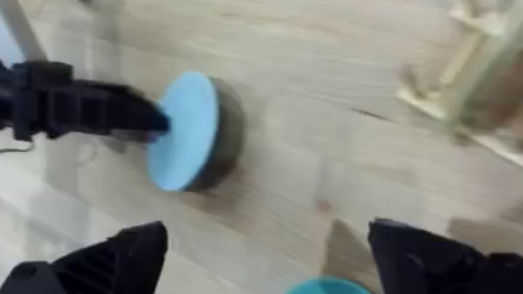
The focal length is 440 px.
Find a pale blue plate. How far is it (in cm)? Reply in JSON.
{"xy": [180, 151], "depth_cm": 41.7}
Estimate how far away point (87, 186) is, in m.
0.502
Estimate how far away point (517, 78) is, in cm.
31.6
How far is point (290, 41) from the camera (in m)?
0.399
